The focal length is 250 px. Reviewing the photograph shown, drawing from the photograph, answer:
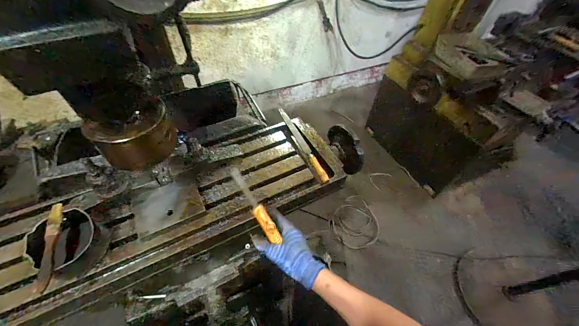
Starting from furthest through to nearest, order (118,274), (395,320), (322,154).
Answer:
(322,154) > (118,274) > (395,320)

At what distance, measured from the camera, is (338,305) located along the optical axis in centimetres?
40.0

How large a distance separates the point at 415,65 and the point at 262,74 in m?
1.033

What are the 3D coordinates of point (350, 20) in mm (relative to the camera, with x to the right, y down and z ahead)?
(518, -1214, 2088)

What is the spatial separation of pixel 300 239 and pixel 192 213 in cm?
23.0

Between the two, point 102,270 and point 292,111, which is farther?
point 292,111

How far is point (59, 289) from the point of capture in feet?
1.391

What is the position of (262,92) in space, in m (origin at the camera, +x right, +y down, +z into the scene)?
(-0.212, -0.554, 1.919)

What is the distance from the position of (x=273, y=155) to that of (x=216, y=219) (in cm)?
20.9

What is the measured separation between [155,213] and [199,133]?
0.716 feet

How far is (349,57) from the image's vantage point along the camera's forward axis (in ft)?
6.481

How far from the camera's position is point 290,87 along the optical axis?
2013mm

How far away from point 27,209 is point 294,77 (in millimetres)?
1722

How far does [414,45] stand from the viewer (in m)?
1.359

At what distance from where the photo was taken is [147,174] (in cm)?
51.6

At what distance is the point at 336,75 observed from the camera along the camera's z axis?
2.138 m

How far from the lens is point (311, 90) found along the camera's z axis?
215.5 cm

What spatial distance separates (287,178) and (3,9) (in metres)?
0.475

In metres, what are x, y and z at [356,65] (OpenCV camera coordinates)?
(0.583, -0.846, 2.124)

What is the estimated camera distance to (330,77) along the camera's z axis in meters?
2.090

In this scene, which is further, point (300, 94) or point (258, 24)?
point (300, 94)

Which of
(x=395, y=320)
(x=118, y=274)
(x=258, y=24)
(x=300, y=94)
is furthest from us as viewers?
(x=300, y=94)

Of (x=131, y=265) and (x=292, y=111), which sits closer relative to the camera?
(x=131, y=265)
